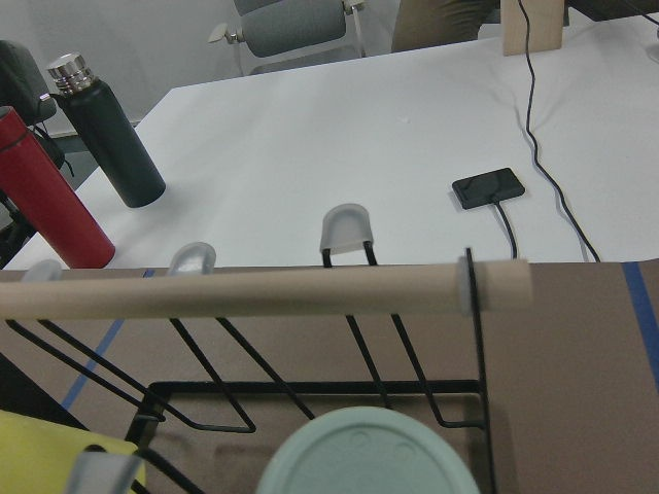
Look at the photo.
- Looking at this photo, what's the depth of the point at (529, 466)? Roughly is fine. Say it as you would aloud.
- Twenty-five centimetres.
- Looking at this photo, what's the depth of the point at (4, 59)? Roughly is fine. Say it as you would aloud.
- One hundred eighty centimetres.
- Looking at this photo, what's the depth of the point at (208, 167)? Roughly is fine. Say it as you would aloud.
- Eighty centimetres.
